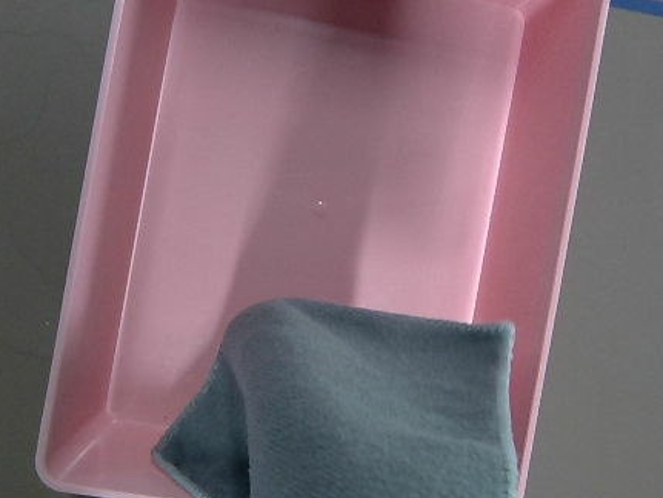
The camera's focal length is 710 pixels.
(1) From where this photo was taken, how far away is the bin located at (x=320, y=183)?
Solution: About 454 mm
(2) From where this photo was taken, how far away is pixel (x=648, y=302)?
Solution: About 477 mm
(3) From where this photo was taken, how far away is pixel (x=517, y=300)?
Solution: About 405 mm
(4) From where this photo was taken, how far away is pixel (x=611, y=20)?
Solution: About 473 mm
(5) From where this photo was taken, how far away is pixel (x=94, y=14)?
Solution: About 444 mm
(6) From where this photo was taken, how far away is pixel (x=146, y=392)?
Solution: About 448 mm
